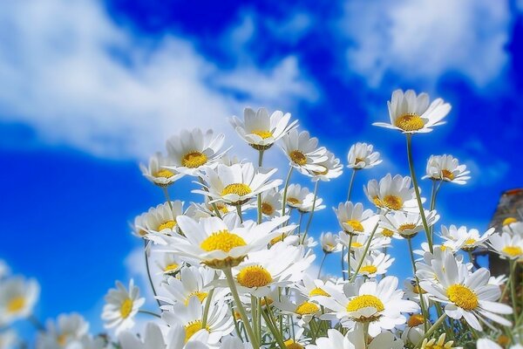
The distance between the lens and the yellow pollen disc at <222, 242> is 13 inches.
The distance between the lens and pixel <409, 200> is 19 inches.
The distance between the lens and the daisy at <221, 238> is 13 inches.
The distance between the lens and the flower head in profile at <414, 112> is 17 inches.
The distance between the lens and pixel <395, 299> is 15 inches.
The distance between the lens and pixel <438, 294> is 15 inches.
